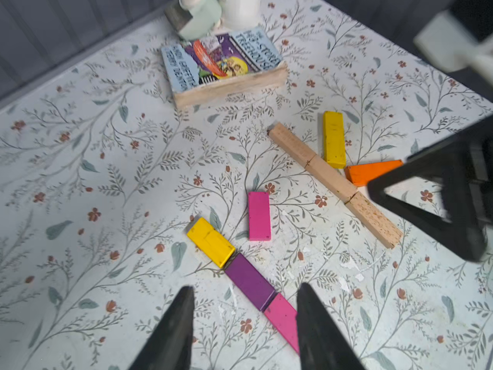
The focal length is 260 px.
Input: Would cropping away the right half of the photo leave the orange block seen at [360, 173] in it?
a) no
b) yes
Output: a
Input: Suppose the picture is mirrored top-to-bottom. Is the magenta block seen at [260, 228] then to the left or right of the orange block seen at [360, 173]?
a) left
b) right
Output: a
